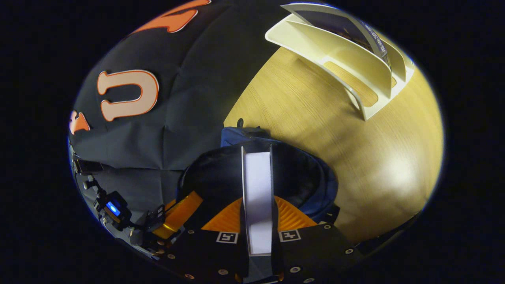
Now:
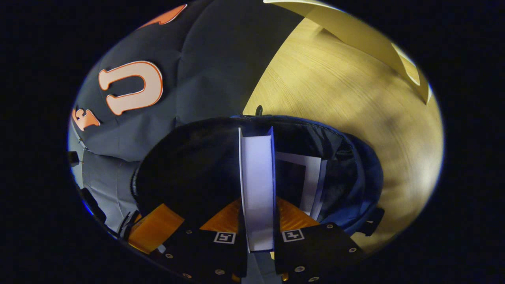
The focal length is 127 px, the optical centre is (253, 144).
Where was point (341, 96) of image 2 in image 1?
[305, 116]
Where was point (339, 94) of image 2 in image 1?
[303, 114]
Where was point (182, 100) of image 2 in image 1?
[173, 110]
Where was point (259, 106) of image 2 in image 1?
[240, 119]
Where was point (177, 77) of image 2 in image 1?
[171, 89]
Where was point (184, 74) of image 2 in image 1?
[178, 87]
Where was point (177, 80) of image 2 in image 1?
[171, 92]
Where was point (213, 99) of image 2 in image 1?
[199, 111]
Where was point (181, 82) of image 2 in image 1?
[174, 94]
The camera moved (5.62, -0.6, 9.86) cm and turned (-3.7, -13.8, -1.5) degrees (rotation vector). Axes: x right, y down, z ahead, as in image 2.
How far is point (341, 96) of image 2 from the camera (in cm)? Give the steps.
Same point in image 1: (305, 116)
Lens distortion: too large to triangulate
Depth ≈ 17.1 cm
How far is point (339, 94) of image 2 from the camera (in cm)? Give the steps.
Same point in image 1: (303, 114)
Lens distortion: too large to triangulate
Depth ≈ 17.5 cm
